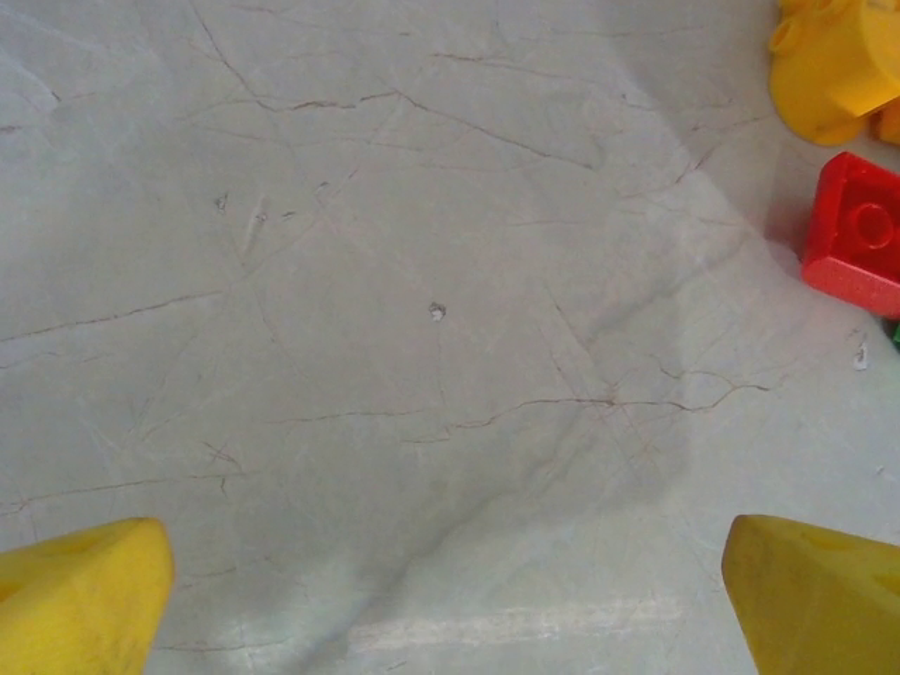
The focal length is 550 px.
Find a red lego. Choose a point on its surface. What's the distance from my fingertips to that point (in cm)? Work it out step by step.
Where the fingertips would meet: pixel (446, 548), depth ≈ 9.3 cm
Red lego: pixel (857, 232), depth ≈ 15.1 cm
Forward = object depth - fingertip depth = 15.1 - 9.3 = 5.8 cm
Right of the fingertips ≈ 11.4 cm
Down from the fingertips ≈ -6.5 cm
Total distance = √(forward² + right² + down²) = √(5.8² + 11.4² + (-6.5)²) = 14.3 cm
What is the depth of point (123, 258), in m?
0.130
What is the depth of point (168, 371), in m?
0.130
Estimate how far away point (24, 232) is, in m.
0.127
